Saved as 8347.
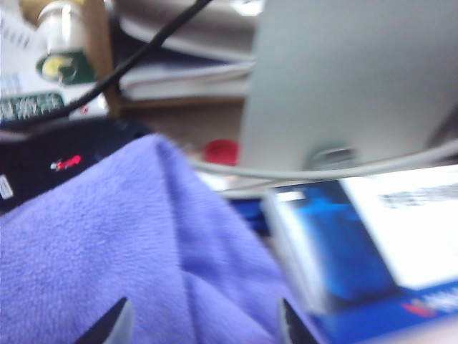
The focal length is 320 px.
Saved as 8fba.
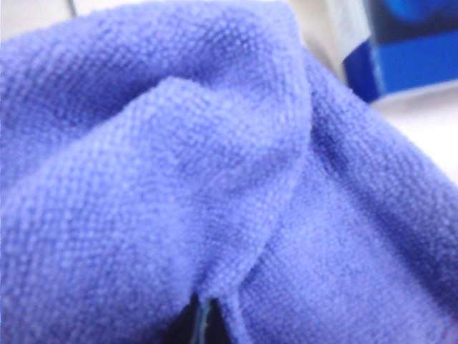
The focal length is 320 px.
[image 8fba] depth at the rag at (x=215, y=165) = 3in
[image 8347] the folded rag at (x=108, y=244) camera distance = 6in
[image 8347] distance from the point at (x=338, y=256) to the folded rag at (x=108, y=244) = 5in
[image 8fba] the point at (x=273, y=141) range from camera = 3in
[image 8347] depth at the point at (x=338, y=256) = 7in
